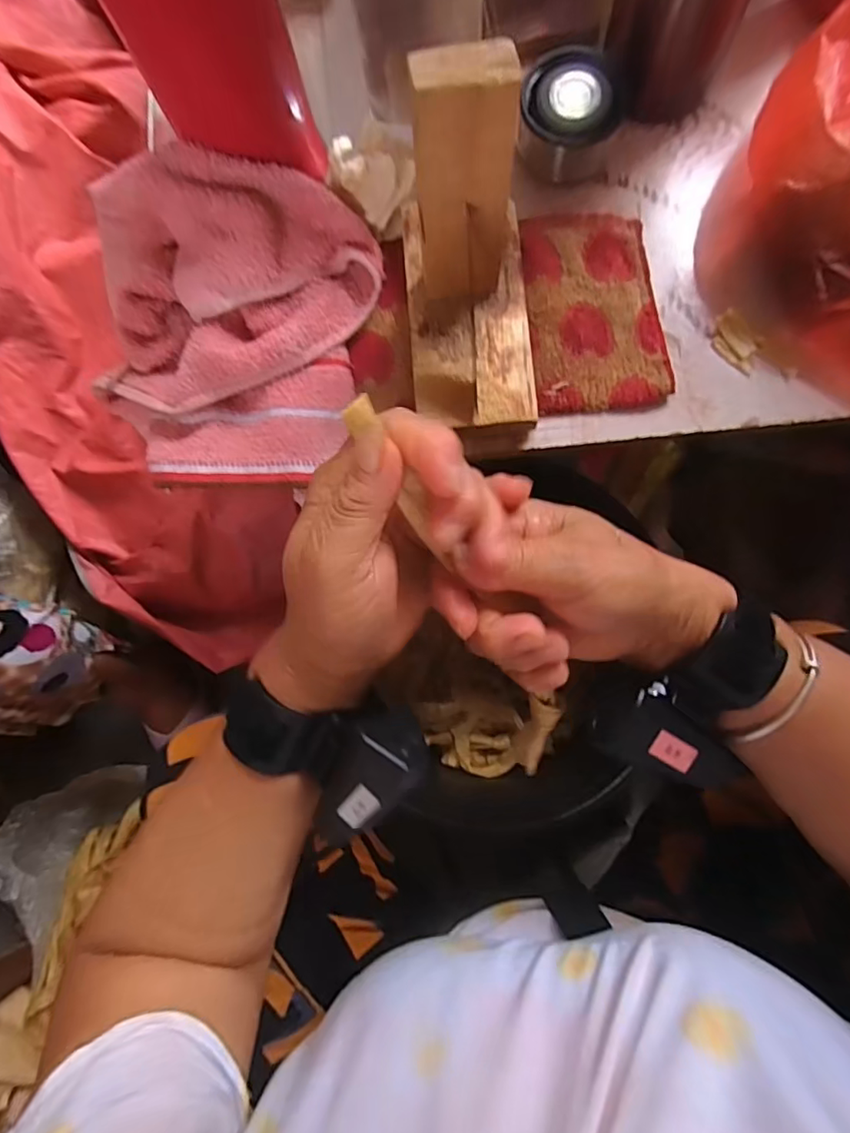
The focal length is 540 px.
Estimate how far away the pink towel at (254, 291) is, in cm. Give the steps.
Endpoints: (185, 142), (185, 483)
True size ≈ 20.9 cm
Size in pixels = 483 − 142 = 341 px
Distance from the camera = focal length × true size / size in pixels = 540 × 20.9 / 341 = 33.1 cm
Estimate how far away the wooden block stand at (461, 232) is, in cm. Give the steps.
Endpoints: (456, 44), (474, 428)
True size ≈ 19.3 cm
Size in pixels = √((474 − 456)² + (428 − 44)²) = 384 px
Distance from the camera = focal length × true size / size in pixels = 540 × 19.3 / 384 = 27.1 cm
